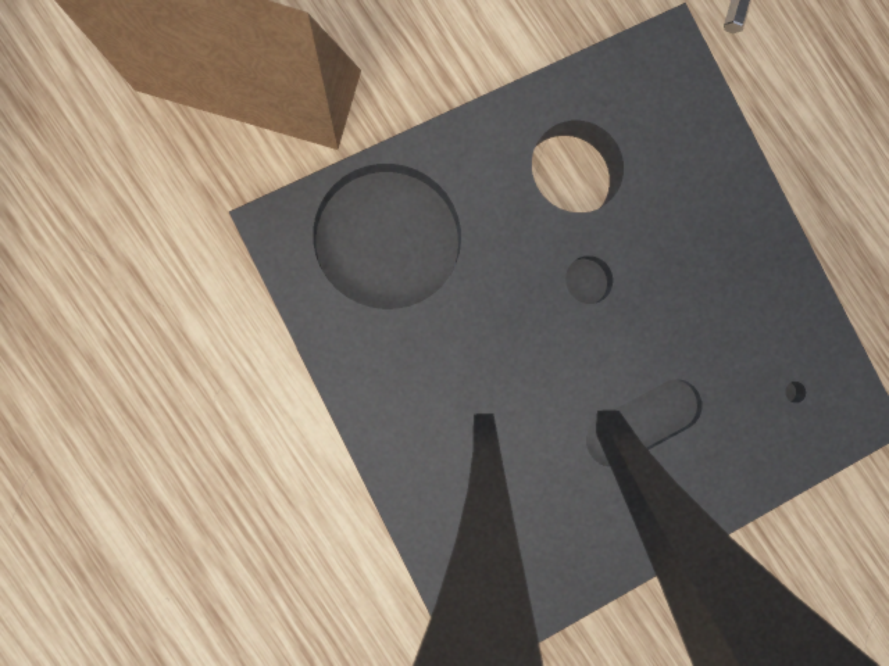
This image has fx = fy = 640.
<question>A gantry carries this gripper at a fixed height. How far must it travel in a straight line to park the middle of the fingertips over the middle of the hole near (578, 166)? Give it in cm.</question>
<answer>8.6 cm</answer>
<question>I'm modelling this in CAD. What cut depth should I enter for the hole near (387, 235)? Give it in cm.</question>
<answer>0.9 cm</answer>
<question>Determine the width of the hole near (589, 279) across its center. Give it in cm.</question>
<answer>1.6 cm</answer>
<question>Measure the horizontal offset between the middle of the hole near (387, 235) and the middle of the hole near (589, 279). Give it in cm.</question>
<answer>6.9 cm</answer>
